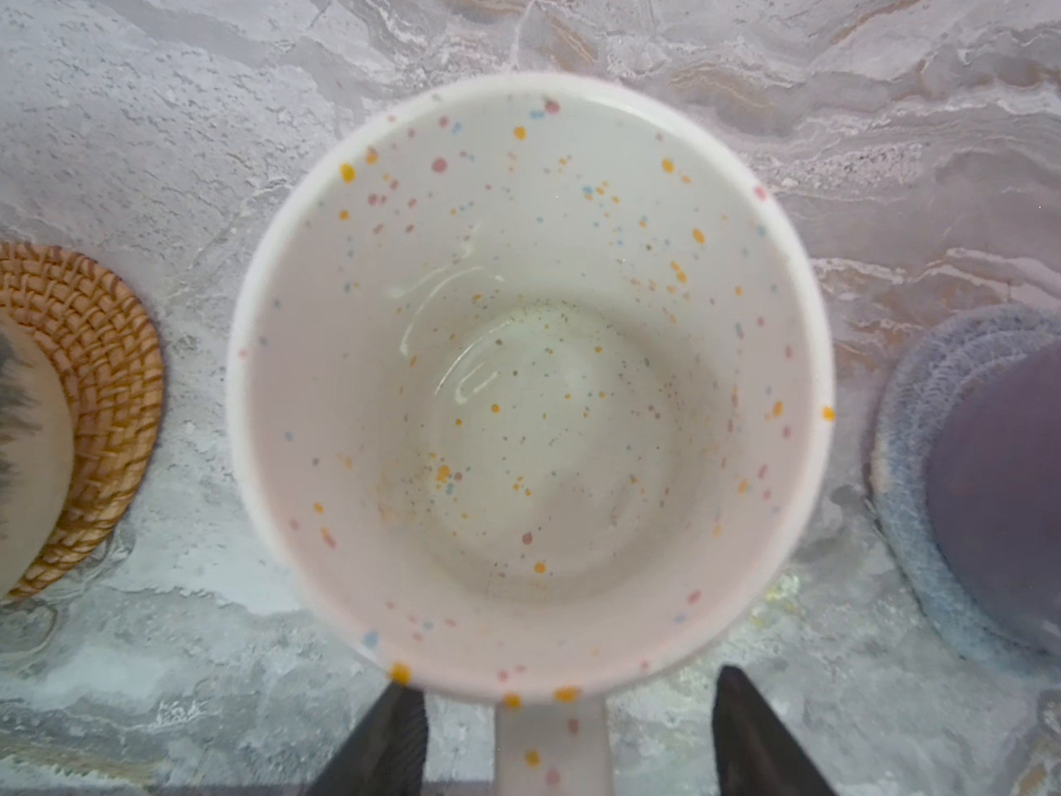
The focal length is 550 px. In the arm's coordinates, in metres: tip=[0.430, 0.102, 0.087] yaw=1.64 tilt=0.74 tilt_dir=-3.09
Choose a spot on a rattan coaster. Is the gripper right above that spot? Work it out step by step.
Rattan coaster: at (101, 381)
Going straight down, the gripper lands at: (565, 704)
Offset right in the image ≈ -0.145 m
Offset up in the image ≈ 0.071 m
Image right, in the arm's axes = (cos(yaw), sin(yaw)) = (cos(1.64), sin(1.64)) = (-0.069, 0.998)
Image up, in the arm's axes = (-sin(yaw), cos(yaw)) = (-0.998, -0.069)
Move = offset right × image right + offset up × image up = -0.145 × (-0.069, 0.998) + 0.071 × (-0.998, -0.069) = (-0.061, -0.150) m
Target = tip + move = (0.430, 0.102) + (-0.061, -0.150) = (0.369, -0.048) m
Distance to move = √((-0.061)² + (-0.150)²) = 0.162 m
Lined up (within 0.02 m)? 0.162 ≥ 0.02, so no
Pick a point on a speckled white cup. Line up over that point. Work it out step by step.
Speckled white cup: at (533, 381)
Going straight down, the gripper lands at: (565, 704)
Offset right in the image ≈ -0.009 m
Offset up in the image ≈ 0.071 m
Image right, in the arm's axes = (cos(yaw), sin(yaw)) = (cos(1.64), sin(1.64)) = (-0.069, 0.998)
Image up, in the arm's axes = (-sin(yaw), cos(yaw)) = (-0.998, -0.069)
Move = offset right × image right + offset up × image up = -0.009 × (-0.069, 0.998) + 0.071 × (-0.998, -0.069) = (-0.070, -0.014) m
Target = tip + move = (0.430, 0.102) + (-0.070, -0.014) = (0.360, 0.088) m
Distance to move = √((-0.070)² + (-0.014)²) = 0.071 m
Lined up already (within 0.02 m)? 0.071 ≥ 0.02, so no
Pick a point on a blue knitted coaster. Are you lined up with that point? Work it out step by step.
Blue knitted coaster: at (917, 416)
Going straight down, the gripper lands at: (565, 704)
Offset right in the image ≈ 0.113 m
Offset up in the image ≈ 0.063 m
Image right, in the arm's axes = (cos(yaw), sin(yaw)) = (cos(1.64), sin(1.64)) = (-0.069, 0.998)
Image up, in the arm's axes = (-sin(yaw), cos(yaw)) = (-0.998, -0.069)
Move = offset right × image right + offset up × image up = 0.113 × (-0.069, 0.998) + 0.063 × (-0.998, -0.069) = (-0.071, 0.108) m
Target = tip + move = (0.430, 0.102) + (-0.071, 0.108) = (0.359, 0.210) m
Distance to move = √((-0.071)² + 0.108²) = 0.129 m
Lined up (within 0.02 m)? 0.129 ≥ 0.02, so no
